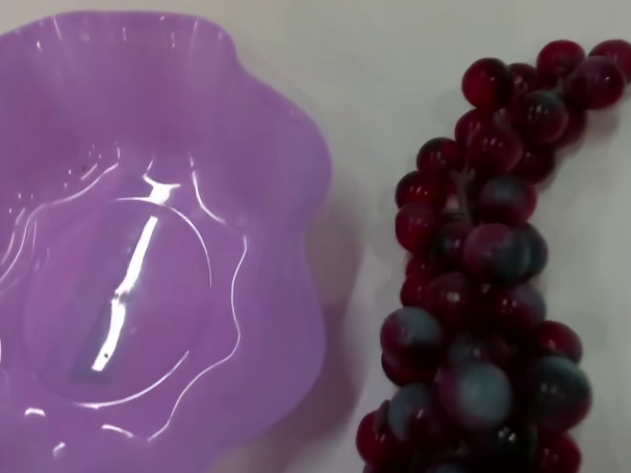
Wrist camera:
> How far apart, point to point, are the plate located at x=288, y=132 and pixel x=613, y=436?
14.6 centimetres.
> how far apart the grape located at x=485, y=248 and pixel x=358, y=52
13.9 centimetres.
> Measure the straight-line distance from pixel x=8, y=248 to pixel x=28, y=401.
6.9 centimetres.
> The plate located at x=288, y=132 vs the grape located at x=485, y=248: is the first one nearer the camera? True or false?
False.
> How far is pixel x=358, y=52 from me, looking through this camera?
28.5 centimetres.
> In this picture, how far from the camera is pixel x=613, y=436?
20.1 centimetres.
> From the camera, how far is pixel x=28, y=401?
25.8 centimetres.
